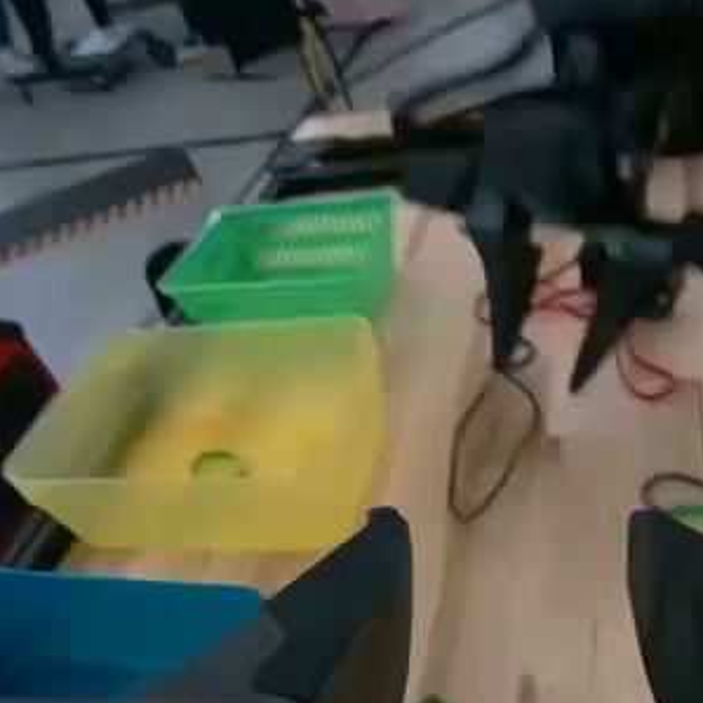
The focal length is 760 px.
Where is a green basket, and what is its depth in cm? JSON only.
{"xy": [292, 259], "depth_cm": 61.0}
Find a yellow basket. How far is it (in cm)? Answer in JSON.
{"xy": [203, 445], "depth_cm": 48.3}
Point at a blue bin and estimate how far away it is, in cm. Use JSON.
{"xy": [1, 633], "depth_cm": 37.3}
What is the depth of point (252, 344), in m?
0.463
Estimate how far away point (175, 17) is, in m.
4.300
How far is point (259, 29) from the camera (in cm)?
340.1
